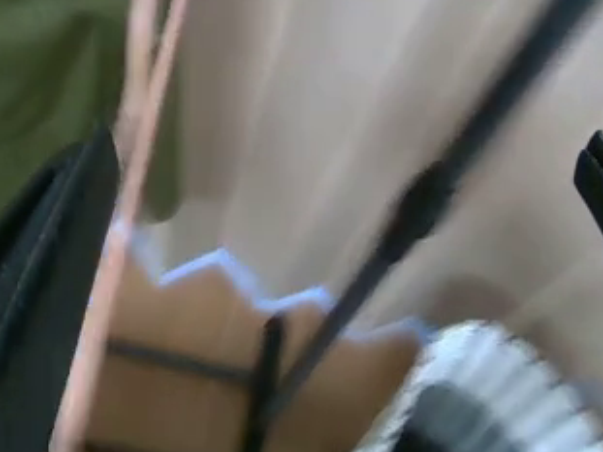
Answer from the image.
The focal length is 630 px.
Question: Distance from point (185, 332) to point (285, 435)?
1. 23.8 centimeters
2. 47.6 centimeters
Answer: 1.

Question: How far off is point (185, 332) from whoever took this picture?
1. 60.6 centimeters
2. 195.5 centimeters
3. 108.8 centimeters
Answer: 3.

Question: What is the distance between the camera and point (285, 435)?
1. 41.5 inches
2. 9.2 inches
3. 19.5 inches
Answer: 1.

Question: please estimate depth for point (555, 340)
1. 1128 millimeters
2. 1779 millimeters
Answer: 1.

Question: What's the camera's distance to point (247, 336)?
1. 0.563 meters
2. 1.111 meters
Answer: 2.

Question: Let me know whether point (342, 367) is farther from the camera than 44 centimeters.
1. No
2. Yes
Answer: 2.

